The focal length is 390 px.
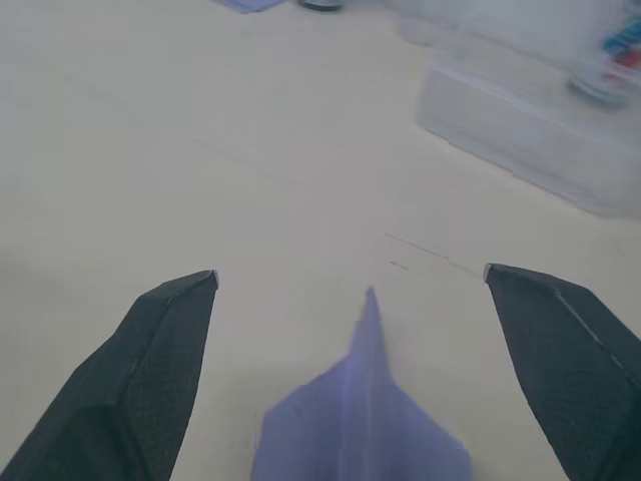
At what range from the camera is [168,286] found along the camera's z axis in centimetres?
8.6

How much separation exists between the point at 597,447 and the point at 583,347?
1.6 cm

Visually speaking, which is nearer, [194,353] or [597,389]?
[597,389]

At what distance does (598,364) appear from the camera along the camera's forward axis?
2.50 inches

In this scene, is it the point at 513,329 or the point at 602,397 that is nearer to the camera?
the point at 602,397

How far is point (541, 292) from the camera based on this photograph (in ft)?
0.26

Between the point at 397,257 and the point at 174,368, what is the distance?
0.19m

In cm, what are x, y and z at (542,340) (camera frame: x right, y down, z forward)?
(4.5, 2.1, 7.9)

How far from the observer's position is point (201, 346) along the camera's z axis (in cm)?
9.3

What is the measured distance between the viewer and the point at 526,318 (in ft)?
0.28

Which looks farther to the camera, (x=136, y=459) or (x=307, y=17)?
(x=307, y=17)

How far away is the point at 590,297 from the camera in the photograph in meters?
0.07

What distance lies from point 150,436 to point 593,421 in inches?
2.91

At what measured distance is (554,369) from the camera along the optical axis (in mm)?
75

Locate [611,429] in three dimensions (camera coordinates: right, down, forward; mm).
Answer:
(46, 30, 61)

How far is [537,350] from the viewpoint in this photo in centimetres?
8.1
